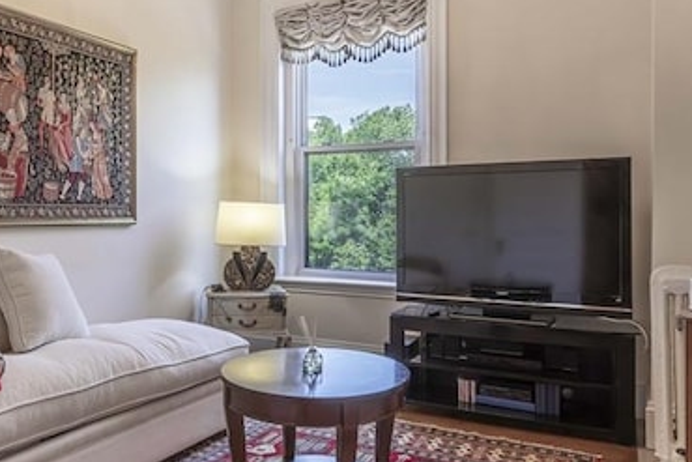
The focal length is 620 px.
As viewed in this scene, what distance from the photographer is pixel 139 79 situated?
140 inches

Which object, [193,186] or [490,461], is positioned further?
[193,186]

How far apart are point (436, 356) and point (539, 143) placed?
1.35 meters

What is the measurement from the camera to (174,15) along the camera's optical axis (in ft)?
12.6

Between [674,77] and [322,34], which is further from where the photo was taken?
[322,34]

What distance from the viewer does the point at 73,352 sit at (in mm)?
2282

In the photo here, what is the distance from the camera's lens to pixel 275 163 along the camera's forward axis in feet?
14.2

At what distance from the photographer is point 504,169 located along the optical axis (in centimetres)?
336

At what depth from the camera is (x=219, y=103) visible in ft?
14.2

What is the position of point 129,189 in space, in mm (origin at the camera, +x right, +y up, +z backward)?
(-1253, 239, -3464)

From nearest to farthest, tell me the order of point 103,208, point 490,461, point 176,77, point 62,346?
point 62,346, point 490,461, point 103,208, point 176,77

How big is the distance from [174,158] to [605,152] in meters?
2.54

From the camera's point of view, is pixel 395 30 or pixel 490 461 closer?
pixel 490 461

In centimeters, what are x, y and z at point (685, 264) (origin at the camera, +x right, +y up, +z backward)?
(154, -15, -300)

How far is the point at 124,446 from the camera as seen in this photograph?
7.65ft

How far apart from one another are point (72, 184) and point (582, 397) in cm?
281

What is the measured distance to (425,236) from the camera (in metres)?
3.55

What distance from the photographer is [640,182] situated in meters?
3.46

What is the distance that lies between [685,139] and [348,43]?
6.76 feet

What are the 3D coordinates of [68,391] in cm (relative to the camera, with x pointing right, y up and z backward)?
(-96, -56, -208)

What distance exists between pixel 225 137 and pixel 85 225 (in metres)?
1.47

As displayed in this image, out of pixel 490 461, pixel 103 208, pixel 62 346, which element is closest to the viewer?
pixel 62 346

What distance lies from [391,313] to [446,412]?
693 millimetres
